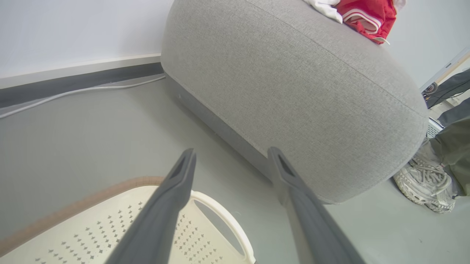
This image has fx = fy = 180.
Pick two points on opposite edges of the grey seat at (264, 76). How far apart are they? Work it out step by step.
Real span ≈ 54.9 cm
Edges: (167, 19), (408, 160)
Span in the image = sqrt((408 - 167)^2 + (160 - 19)^2) = 279 px
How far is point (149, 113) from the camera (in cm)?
51.5
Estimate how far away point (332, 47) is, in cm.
28.3
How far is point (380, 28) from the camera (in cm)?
36.7
